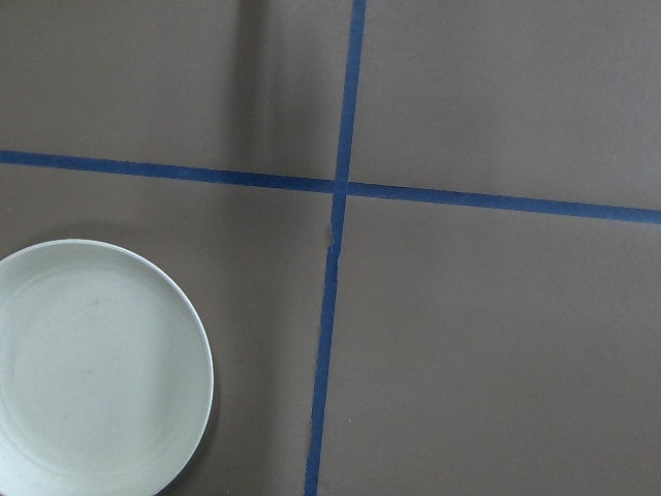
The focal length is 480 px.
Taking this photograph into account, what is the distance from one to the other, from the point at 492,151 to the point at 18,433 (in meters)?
0.423

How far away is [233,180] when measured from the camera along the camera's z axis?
36.7 centimetres

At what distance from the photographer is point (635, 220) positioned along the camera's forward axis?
358mm

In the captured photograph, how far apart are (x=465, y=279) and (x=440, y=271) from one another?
0.065 feet

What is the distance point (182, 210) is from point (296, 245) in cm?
9.3

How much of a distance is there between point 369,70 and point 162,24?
16.3cm

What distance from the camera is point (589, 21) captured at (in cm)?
35.7

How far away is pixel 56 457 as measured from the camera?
369mm

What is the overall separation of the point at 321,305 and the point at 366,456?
12.0cm

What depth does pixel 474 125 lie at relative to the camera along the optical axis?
361 millimetres

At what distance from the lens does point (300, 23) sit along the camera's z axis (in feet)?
1.193

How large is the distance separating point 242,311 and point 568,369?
252 mm

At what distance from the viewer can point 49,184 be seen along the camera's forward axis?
372 mm

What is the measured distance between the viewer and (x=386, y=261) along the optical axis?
0.364 metres

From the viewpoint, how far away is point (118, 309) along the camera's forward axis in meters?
0.367

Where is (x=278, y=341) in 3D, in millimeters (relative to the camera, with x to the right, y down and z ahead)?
(-41, 73, 368)

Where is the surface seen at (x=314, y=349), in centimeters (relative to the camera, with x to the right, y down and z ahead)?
(-1.3, 7.9, 36.6)

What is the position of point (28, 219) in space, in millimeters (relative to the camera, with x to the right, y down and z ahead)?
(-238, -21, 373)
